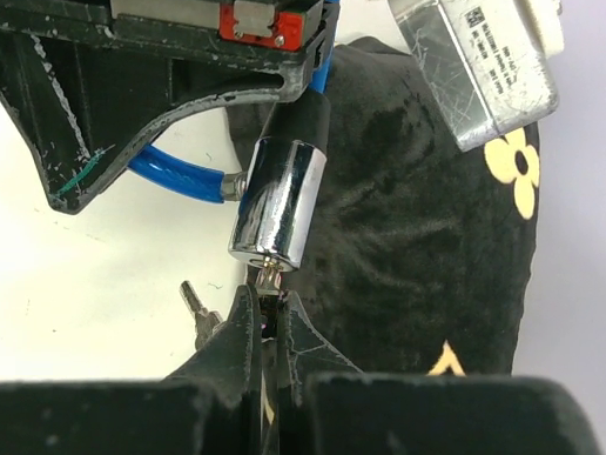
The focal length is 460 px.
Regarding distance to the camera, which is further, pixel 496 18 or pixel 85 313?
pixel 85 313

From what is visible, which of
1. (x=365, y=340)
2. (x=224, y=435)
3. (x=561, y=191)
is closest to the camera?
(x=224, y=435)

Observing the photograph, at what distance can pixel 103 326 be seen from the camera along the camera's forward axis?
0.419 m

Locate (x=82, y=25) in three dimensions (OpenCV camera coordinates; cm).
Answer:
(-5.7, -5.3, 11.7)

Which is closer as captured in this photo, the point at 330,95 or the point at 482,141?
the point at 482,141

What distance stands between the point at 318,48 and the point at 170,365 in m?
0.409

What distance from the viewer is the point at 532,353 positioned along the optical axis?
0.635 metres

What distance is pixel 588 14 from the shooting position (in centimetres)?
53.1

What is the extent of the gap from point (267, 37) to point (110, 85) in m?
0.058

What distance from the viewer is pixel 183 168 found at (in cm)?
17.2

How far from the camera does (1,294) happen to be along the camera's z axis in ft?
1.184

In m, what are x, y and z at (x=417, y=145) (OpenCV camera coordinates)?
(0.093, -0.067, 0.382)

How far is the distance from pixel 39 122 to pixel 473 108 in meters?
0.137

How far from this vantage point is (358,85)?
385 mm

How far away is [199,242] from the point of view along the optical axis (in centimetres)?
46.1

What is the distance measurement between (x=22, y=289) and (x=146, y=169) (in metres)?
0.278

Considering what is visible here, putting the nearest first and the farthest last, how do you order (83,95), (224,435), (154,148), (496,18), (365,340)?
1. (224,435)
2. (496,18)
3. (83,95)
4. (154,148)
5. (365,340)

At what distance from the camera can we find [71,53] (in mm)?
133

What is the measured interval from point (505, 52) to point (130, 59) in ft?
0.318

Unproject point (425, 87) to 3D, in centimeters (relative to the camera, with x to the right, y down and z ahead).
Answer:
(10.4, -11.9, 40.2)

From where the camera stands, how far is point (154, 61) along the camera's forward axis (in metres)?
0.127

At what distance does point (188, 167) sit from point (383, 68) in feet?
0.915

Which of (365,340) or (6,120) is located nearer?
(6,120)
